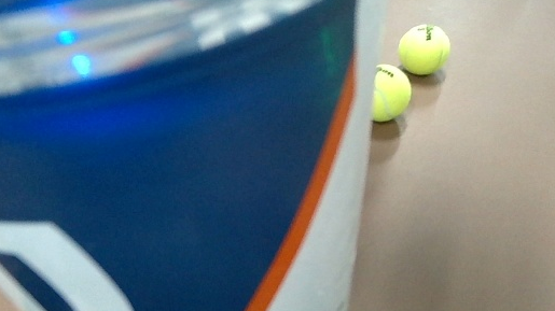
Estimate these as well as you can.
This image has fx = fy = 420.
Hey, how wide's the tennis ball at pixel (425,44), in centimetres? 6.5 cm
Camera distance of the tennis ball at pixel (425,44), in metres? 0.549 m
